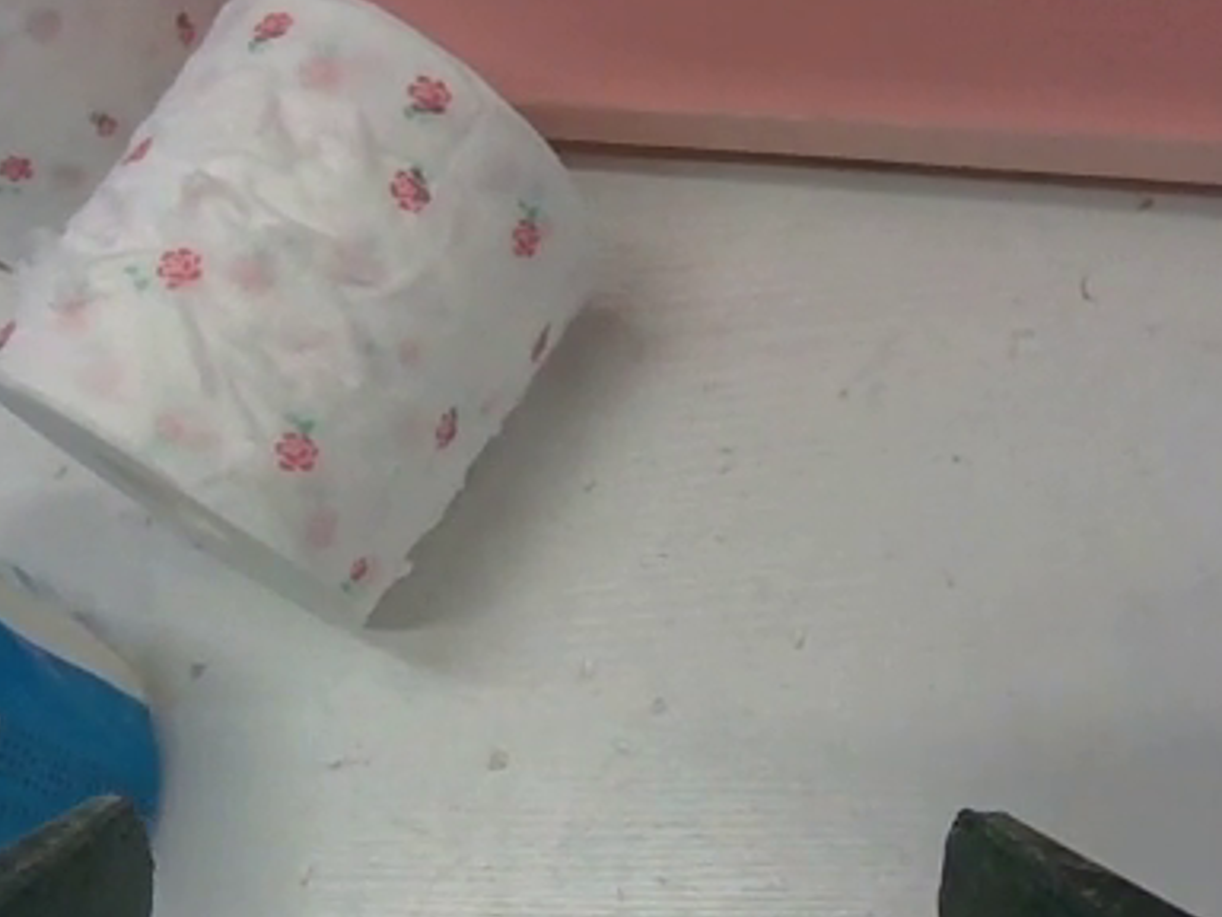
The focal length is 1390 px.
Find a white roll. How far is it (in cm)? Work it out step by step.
Position in the image: (303, 294)
Opposite edges: (124, 162), (502, 421)
Span in pixels = √((502 − 124)² + (421 − 162)²) = 458 px
Real span ≈ 10.2 cm
Distance = focal length × real span / span in pixels = 1390 × 10.2 / 458 = 31.0 cm
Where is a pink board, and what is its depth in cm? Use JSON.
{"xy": [1201, 46], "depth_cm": 33.2}
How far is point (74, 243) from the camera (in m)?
0.30
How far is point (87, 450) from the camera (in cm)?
32.8
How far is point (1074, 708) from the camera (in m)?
0.32
